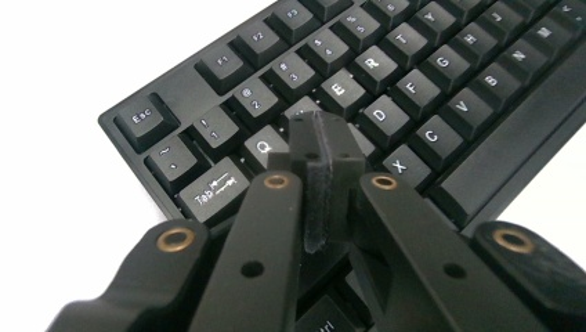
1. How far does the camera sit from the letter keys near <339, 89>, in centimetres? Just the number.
11.8
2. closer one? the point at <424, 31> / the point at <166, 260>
point at <166, 260>
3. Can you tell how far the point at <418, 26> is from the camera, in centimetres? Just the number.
13.3
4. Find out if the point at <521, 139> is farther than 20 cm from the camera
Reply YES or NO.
NO.
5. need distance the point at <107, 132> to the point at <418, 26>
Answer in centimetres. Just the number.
13.8
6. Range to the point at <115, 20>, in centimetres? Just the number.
15.1
